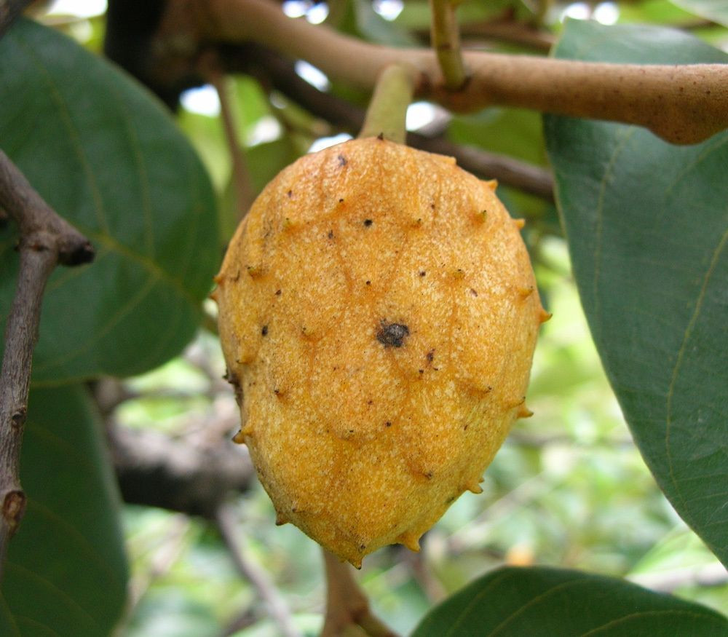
1. i need the depth for the fruit stem near (390, 104)
It's roughly 232 millimetres from the lens.
2. i need the depth for point (699, 360)
It's roughly 218 millimetres from the lens.
3. i need the depth for the wild soursop fruit near (376, 338)
It's roughly 193 millimetres from the lens.
4. i need the depth for point (10, 458)
It's roughly 181 millimetres from the lens.
5. i need the depth for point (86, 426)
It's roughly 283 millimetres from the lens.
6. i need the depth for point (625, 191)
It's roughly 234 millimetres from the lens.
7. Please compute the straight-line distance between the wild soursop fruit near (376, 338) and the fruit stem near (390, 104).
Roughly 61 millimetres.
